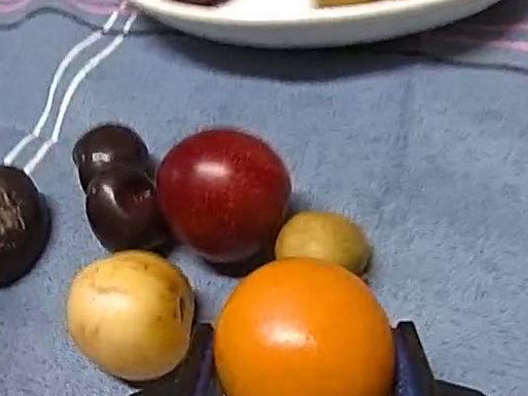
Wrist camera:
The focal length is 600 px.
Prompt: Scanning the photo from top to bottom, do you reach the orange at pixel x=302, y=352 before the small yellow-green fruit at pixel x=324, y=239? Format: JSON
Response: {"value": "no"}

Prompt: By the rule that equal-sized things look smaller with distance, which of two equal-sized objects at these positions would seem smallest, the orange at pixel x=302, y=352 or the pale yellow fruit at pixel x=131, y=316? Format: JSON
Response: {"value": "the pale yellow fruit"}

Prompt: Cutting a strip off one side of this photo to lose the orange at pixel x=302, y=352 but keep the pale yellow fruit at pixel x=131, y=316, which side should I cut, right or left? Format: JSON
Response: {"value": "right"}

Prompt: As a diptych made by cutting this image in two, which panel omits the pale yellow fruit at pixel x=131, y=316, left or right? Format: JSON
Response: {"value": "right"}

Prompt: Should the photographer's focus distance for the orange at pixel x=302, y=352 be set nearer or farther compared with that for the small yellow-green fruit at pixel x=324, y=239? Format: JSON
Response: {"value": "nearer"}

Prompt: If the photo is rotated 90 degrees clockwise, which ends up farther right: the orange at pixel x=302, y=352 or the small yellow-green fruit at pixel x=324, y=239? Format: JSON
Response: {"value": "the small yellow-green fruit"}

